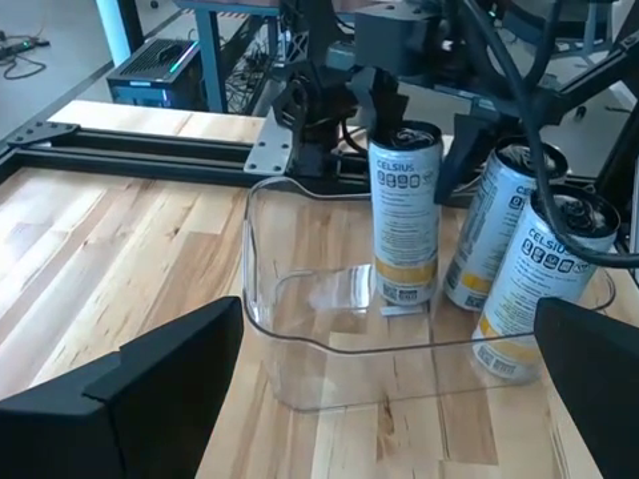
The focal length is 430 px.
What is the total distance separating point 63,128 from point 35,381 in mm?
369

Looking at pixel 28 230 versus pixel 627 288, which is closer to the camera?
pixel 627 288

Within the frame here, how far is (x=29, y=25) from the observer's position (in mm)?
3458

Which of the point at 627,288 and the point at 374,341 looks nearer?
the point at 374,341

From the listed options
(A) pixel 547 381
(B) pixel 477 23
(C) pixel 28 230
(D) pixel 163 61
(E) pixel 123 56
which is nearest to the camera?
(B) pixel 477 23

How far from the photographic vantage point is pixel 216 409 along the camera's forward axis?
0.10 meters

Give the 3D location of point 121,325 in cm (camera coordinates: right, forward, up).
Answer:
(-16.8, 38.1, -7.3)

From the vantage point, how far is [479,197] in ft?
1.00

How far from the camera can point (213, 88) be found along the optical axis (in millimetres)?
1547

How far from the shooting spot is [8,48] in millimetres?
3090

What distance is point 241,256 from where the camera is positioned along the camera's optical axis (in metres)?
0.45

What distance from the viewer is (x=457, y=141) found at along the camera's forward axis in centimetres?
29.3

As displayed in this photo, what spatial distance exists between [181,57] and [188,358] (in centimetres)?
181.8

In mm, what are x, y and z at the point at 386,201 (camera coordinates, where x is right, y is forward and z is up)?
(51, 320, 28)

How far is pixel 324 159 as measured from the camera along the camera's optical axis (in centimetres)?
50.4

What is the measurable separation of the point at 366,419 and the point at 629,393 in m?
0.27
